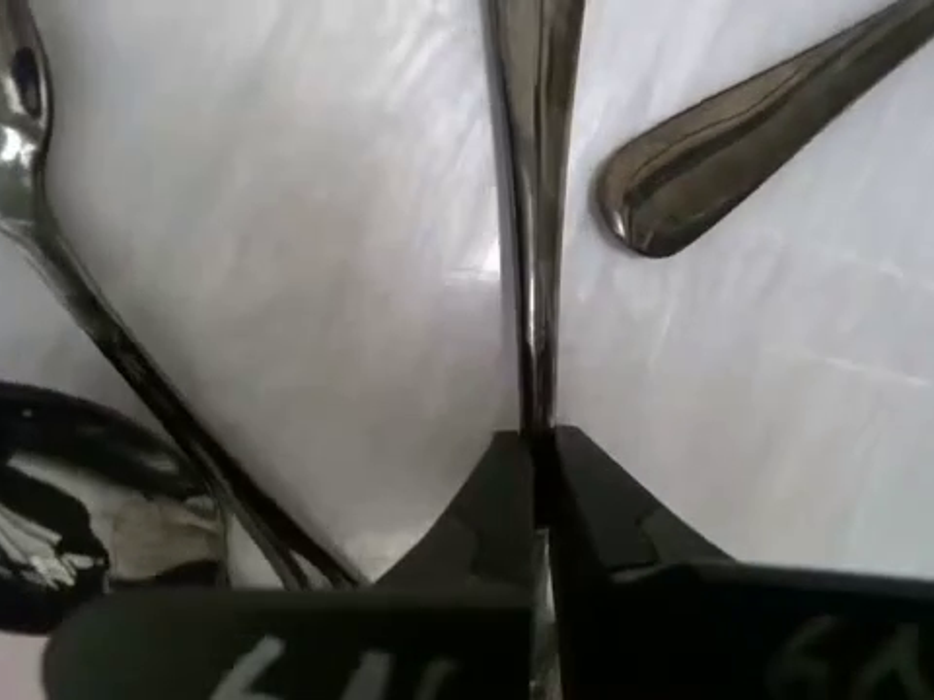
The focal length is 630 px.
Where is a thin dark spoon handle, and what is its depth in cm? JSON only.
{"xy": [281, 537], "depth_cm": 8.7}
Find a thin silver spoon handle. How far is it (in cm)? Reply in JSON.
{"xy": [687, 172], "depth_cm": 8.4}
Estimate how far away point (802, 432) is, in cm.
9.9
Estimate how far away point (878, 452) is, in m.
0.10
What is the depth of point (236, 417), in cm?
8.2
